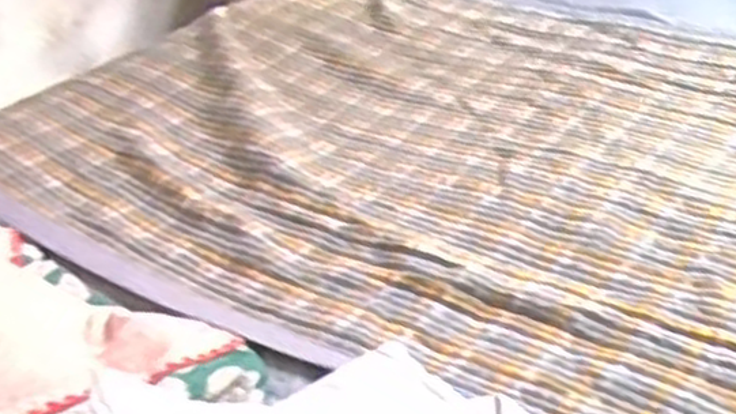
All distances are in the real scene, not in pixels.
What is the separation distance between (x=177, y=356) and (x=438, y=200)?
389 mm

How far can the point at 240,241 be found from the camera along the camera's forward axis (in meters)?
1.098

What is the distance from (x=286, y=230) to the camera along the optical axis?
3.608 ft

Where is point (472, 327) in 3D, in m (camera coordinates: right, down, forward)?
(0.100, 0.114, 0.905)

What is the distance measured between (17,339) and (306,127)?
0.569 meters

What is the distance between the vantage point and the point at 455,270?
97.4 cm

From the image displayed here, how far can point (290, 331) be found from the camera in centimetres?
93.1

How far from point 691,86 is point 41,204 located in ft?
2.733

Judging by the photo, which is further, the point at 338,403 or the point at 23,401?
the point at 23,401

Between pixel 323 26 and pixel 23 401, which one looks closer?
pixel 23 401

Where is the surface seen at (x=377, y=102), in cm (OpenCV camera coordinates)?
(1.5, -14.3, 134.4)

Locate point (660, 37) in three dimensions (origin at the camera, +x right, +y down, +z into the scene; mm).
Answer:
(426, -246, 1382)

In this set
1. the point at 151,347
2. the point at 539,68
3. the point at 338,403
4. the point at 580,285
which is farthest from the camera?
the point at 539,68

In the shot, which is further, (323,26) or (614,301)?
(323,26)

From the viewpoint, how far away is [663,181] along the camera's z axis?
41.91 inches

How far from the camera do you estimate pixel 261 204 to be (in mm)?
1146

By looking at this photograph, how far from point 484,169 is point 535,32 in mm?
429

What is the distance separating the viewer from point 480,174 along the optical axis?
1131mm

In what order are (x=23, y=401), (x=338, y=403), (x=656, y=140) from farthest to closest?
(x=656, y=140)
(x=23, y=401)
(x=338, y=403)

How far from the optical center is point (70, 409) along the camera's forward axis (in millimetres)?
742

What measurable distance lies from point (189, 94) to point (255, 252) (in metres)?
0.405

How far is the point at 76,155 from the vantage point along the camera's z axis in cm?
129.6

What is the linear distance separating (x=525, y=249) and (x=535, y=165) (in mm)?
164
